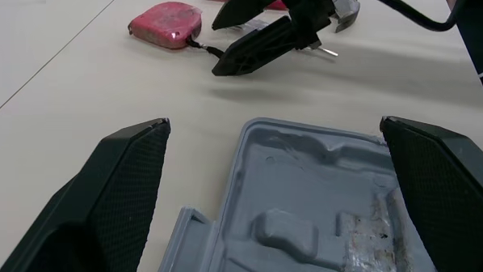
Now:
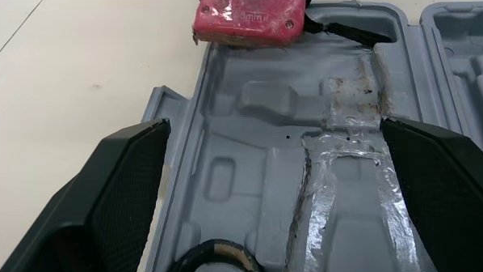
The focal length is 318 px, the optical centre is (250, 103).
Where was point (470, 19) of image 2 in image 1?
hidden
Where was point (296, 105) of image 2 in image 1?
[317, 244]
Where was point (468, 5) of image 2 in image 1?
hidden
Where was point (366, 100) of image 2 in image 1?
[382, 246]
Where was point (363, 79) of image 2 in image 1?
[379, 221]
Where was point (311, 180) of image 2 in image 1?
out of view
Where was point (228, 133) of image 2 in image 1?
[246, 263]
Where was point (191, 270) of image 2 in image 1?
out of view
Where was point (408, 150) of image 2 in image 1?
on the gripper
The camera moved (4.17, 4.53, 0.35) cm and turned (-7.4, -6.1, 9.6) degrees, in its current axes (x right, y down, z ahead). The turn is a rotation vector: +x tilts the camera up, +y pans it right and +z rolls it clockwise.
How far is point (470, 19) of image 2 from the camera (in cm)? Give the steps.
Same point in image 1: hidden, so can't triangulate
Estimated depth ≈ 18.4 cm
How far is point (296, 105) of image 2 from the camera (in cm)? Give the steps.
Same point in image 1: (317, 244)
Lens distortion: small
With the camera's turn undone = (317, 244) rotated by (7.4, 6.1, -9.6) degrees = (368, 186)
Disparity in y = 186 − 105 = 81 px
Pixels from centre = 186 − 103 = 83 px
Depth = (focal length × move down − pixels from centre × move ahead) ÷ disparity = (318 × 4.53 − 83 × 0.35) ÷ 81 = (1440.54 − 29.05) ÷ 81 = 1411.49 ÷ 81 = 17.4 cm
